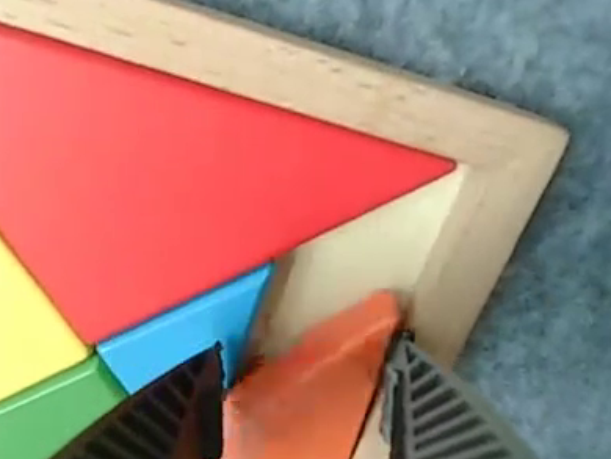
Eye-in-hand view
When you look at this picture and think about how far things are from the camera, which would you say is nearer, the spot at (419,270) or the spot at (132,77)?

the spot at (132,77)

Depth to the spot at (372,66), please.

approximately 109mm

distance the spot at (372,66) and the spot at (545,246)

approximately 47mm

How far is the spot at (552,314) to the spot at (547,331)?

approximately 4mm

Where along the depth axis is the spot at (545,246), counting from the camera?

approximately 129mm

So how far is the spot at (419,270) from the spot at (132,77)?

approximately 59mm

